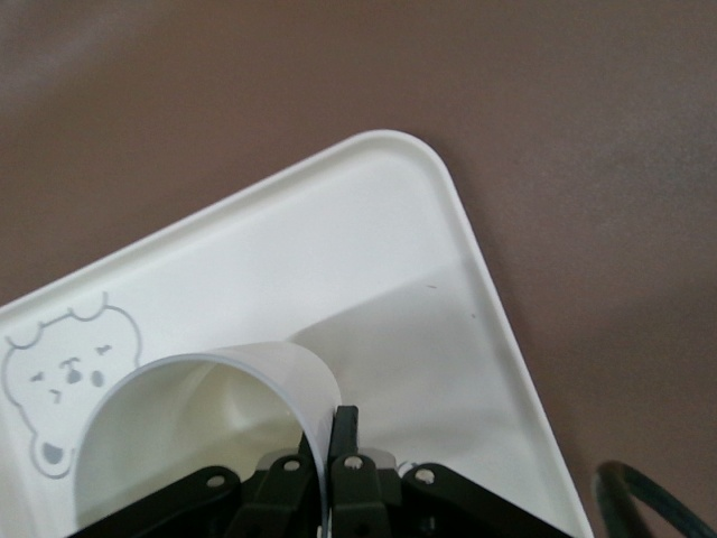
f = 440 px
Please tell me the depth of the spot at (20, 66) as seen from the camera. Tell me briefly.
Somewhere near 26.1 cm.
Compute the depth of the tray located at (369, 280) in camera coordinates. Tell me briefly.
The camera is 20.8 cm from the tray located at (369, 280).
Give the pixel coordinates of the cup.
(189, 438)
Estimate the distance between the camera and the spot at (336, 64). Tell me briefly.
Depth: 21.4 cm.
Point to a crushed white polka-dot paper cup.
I don't see any crushed white polka-dot paper cup in this image.
